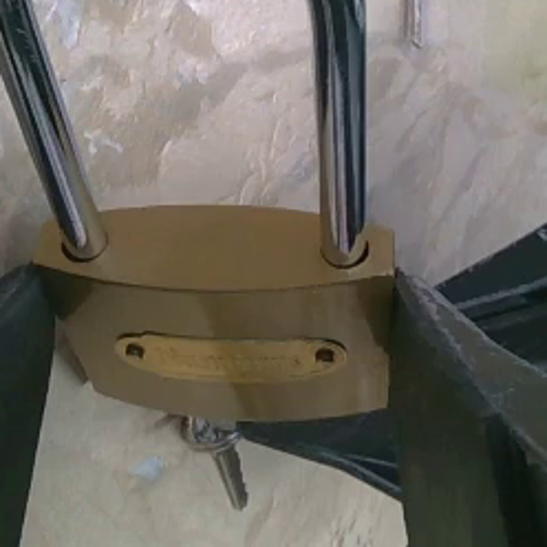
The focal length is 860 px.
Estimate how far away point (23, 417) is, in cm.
12.2
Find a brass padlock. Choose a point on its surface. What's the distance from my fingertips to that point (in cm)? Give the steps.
Where the fingertips would meet: at (217, 292), depth ≈ 14.8 cm
Brass padlock: at (199, 309), depth ≈ 12.9 cm
Forward = object depth - fingertip depth = 12.9 - 14.8 = -1.9 cm
Right of the fingertips ≈ -0.2 cm
Down from the fingertips ≈ -0.1 cm
Total distance = √(forward² + right² + down²) = √((-1.9)² + (-0.2)² + (-0.1)²) = 1.9 cm
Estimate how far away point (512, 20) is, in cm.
31.7
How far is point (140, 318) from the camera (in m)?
0.133
